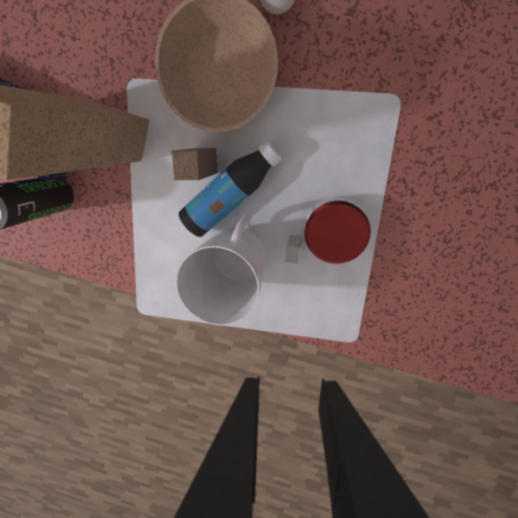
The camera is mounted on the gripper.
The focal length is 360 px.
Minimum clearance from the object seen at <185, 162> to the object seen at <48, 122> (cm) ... 6.9 cm
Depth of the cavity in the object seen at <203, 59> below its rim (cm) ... 4.3 cm
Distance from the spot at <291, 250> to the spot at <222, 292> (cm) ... 11.9 cm
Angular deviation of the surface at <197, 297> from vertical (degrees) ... 3°
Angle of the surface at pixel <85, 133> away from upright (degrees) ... 0°
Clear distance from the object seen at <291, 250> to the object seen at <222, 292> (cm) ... 2.8 cm
